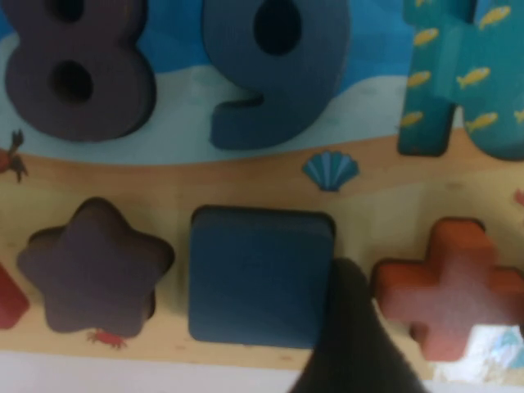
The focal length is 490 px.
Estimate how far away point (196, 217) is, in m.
0.114
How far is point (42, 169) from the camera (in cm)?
11.7
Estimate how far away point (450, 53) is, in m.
0.102
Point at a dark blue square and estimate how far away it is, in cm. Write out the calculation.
Pixel: (258, 274)
Edge pixels: (255, 345), (264, 208)
Apparent span = √((264 - 255)² + (345 - 208)²) = 137 px
Physical span ≈ 3.5 cm
Distance = focal length · physical span / apparent span = 490 · 3.5 / 137 = 12.5 cm
